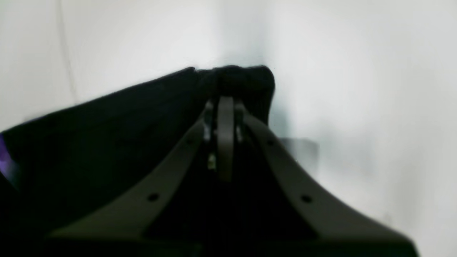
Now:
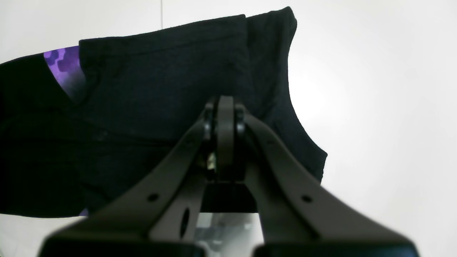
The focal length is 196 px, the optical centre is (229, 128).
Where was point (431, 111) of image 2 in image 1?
[452, 79]
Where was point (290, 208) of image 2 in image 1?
on the gripper
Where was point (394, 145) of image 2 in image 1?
[398, 135]
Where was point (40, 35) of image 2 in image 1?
out of view
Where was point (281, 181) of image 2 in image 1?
on the gripper
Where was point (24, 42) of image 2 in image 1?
out of view
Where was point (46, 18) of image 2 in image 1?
out of view
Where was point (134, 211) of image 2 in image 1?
on the gripper
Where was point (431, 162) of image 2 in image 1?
[455, 152]
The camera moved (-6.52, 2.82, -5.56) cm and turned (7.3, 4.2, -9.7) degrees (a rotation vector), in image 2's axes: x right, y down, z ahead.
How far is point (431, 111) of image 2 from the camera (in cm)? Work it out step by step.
Same point in image 1: (452, 79)
Lens distortion: too large to triangulate
Estimated depth ≈ 21.1 cm
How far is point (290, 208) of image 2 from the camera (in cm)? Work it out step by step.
Same point in image 1: it moves with the camera, so can't triangulate
Estimated depth ≈ 5.7 cm
